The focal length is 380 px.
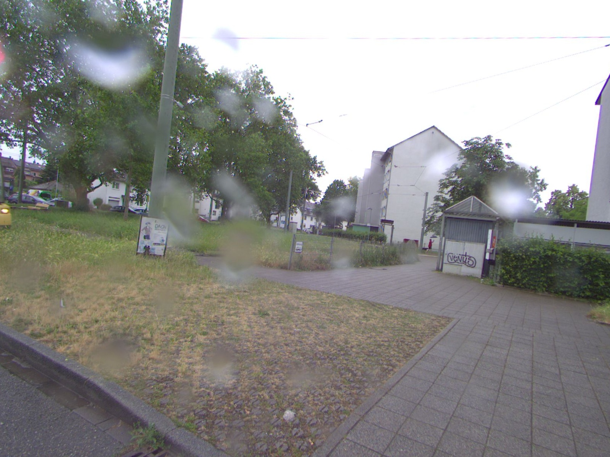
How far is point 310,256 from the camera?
13.6 metres

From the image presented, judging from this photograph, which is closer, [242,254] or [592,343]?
[592,343]

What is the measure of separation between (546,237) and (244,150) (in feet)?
102

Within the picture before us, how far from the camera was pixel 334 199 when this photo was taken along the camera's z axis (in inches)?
2931

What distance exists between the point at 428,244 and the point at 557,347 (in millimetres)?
38984

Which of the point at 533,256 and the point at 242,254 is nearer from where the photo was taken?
the point at 533,256

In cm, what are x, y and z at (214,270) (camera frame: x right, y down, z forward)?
(-238, 108, 1004)

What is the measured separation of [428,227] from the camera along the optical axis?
43.7 m

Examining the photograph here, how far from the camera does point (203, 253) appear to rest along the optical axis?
47.4 feet

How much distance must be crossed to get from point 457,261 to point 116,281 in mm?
12994

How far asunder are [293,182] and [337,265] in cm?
2953

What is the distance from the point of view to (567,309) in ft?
30.2

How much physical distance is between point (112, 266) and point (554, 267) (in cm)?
1232

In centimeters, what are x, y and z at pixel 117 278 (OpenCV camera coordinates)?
(-353, 92, 720)

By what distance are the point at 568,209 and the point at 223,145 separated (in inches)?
2485

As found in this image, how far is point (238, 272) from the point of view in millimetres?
9733

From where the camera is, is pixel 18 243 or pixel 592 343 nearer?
pixel 592 343

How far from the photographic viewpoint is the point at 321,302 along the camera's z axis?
24.1 feet

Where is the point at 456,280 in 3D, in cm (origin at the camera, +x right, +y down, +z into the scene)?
(537, 178, 1311)

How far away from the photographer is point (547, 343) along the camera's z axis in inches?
229

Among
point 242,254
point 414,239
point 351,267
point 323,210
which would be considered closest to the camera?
point 242,254

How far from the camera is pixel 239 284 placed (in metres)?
8.29

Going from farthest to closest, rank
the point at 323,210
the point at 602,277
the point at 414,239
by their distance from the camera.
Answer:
the point at 323,210
the point at 414,239
the point at 602,277
